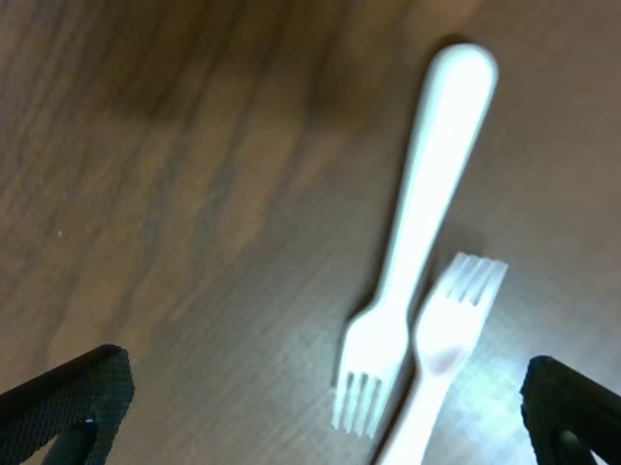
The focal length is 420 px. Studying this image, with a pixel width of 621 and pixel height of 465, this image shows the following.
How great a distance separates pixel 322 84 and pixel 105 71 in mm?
84

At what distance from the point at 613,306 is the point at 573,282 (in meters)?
0.02

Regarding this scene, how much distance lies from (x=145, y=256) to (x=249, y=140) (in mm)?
67

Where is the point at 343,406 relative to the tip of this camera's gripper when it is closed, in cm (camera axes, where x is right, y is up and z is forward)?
(1.2, -4.5, 9.6)

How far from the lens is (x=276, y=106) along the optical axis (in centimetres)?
16.1

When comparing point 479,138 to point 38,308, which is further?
point 38,308

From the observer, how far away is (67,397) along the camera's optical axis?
0.08 m

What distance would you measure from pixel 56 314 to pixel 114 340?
0.03m

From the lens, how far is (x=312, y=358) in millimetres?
187

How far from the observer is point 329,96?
15.9cm

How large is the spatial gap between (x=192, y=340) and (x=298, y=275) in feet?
0.19

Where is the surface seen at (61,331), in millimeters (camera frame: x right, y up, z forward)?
(-112, -44, 191)

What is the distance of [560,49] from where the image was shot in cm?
14.9

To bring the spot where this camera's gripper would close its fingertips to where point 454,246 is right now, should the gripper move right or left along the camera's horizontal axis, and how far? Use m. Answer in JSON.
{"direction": "right", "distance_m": 0.056}

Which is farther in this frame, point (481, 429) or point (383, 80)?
point (481, 429)

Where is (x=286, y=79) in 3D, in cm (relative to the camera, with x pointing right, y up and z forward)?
(-0.9, 5.8, 15.9)

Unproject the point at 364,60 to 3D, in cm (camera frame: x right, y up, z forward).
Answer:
(2.0, 6.4, 15.5)

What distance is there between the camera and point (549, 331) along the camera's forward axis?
0.577 feet

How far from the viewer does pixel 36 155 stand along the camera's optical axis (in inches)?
6.78

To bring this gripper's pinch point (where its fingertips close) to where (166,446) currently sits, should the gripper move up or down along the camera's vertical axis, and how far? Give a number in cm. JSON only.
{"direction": "down", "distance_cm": 6.8}

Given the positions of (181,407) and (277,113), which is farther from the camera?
(181,407)

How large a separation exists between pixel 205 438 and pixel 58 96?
0.16m

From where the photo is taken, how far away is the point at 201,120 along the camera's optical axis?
0.16m

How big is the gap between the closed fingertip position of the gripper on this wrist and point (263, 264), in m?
0.09

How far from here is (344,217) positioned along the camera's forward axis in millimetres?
170
